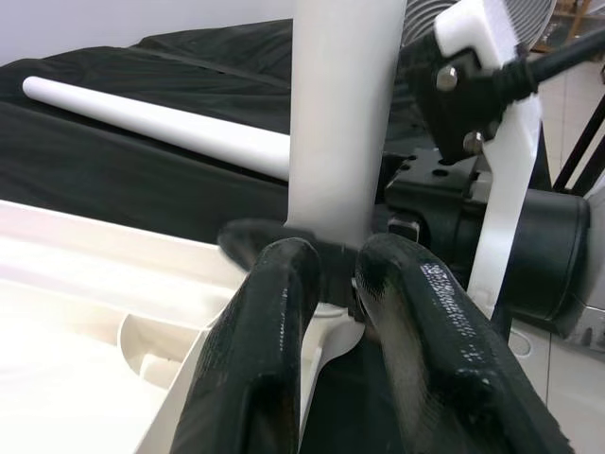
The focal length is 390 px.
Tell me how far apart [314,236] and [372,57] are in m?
0.061

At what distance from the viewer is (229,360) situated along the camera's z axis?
2.31 inches

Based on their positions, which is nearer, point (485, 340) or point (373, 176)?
point (485, 340)

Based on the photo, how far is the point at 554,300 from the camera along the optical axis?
0.380 feet

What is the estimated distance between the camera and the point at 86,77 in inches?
17.33

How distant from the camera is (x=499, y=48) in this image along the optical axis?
94mm

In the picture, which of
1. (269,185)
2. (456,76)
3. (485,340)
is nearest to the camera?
(485,340)

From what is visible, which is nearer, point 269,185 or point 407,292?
point 407,292

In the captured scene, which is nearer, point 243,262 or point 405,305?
point 405,305

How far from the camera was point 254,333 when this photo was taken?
61 millimetres

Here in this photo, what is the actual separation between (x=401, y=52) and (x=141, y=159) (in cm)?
26.2

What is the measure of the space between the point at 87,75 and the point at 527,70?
19.25 inches

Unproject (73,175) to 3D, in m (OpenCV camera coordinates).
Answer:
(-0.187, -0.042, 0.303)

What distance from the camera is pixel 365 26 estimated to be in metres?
0.104

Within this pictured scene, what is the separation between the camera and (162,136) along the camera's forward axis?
0.315 m

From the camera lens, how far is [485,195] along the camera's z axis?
0.118m

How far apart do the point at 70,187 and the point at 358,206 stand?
0.255m

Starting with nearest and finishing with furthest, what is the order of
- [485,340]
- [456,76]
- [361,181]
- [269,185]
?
[485,340], [456,76], [361,181], [269,185]

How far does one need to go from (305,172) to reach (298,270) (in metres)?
0.060

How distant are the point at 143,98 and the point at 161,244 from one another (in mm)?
292

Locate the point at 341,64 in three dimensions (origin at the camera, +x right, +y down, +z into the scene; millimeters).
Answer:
(10, -47, 109)

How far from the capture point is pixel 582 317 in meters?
0.114

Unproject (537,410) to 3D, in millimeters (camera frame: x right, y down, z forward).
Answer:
(35, 27, 58)
